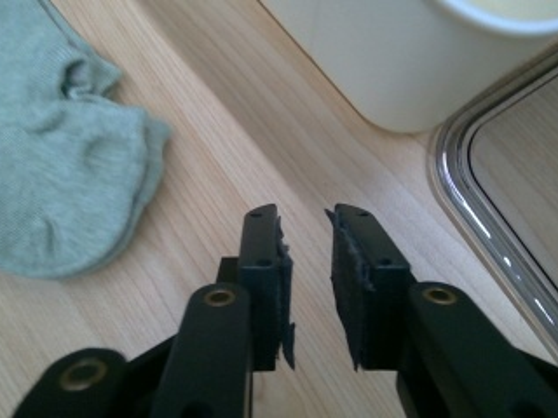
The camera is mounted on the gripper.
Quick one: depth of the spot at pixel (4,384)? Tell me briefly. 135 mm, roughly.
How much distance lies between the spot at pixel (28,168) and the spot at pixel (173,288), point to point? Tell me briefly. About 77 mm.
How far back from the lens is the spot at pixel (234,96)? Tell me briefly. 162 mm or so.
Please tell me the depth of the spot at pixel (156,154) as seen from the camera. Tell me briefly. 155 mm.
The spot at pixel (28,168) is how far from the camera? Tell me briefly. The camera is 151 mm from the spot at pixel (28,168).
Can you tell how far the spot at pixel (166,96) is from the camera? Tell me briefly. I'd estimate 161 mm.
